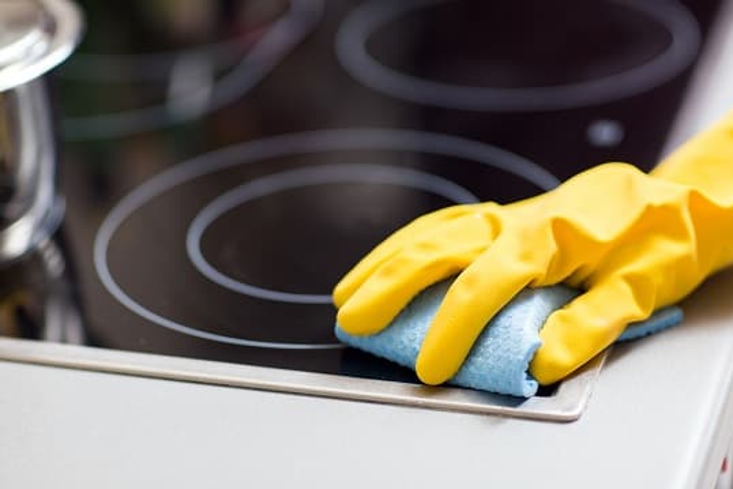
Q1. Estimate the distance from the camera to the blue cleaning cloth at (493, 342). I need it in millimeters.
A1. 951 mm.

